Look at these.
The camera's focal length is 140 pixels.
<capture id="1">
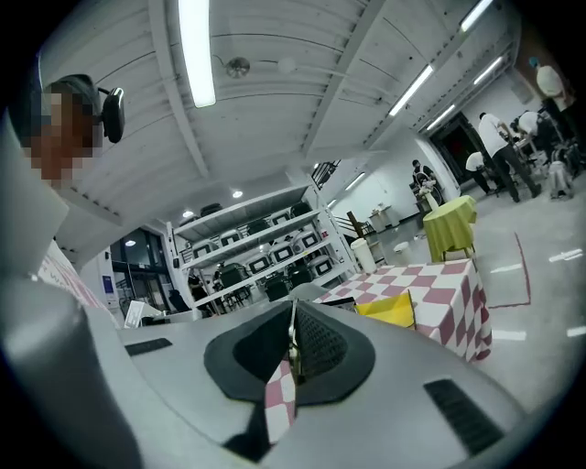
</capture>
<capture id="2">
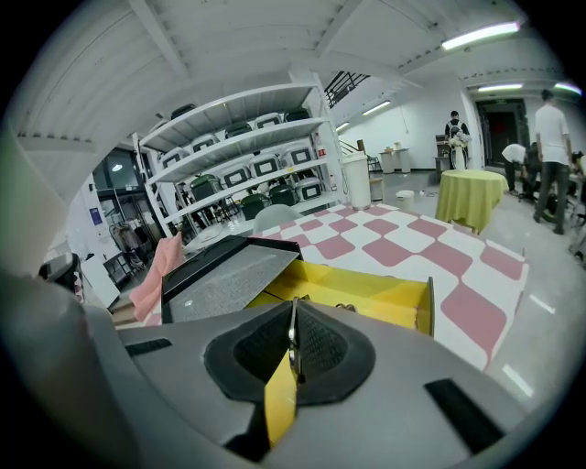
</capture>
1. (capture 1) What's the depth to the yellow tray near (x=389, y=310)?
0.34 m.
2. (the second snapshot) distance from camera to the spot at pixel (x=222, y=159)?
1.55 m.
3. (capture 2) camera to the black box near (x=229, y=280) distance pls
0.20 m.
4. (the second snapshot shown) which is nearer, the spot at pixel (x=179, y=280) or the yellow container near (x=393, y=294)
The yellow container near (x=393, y=294).
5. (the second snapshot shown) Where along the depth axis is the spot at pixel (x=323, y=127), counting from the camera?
1.43 m.
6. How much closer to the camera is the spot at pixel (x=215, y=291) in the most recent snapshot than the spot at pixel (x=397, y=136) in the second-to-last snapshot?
3.06 m.
